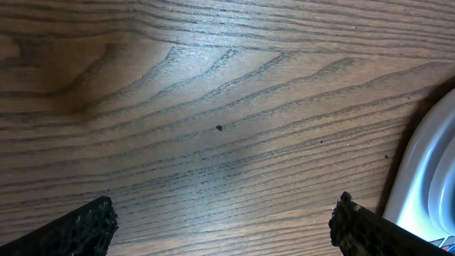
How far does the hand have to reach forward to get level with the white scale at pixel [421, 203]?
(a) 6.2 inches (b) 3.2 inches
b
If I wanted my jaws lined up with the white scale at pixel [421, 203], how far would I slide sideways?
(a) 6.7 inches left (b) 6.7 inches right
b
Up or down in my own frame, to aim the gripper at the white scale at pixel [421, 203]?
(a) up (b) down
b
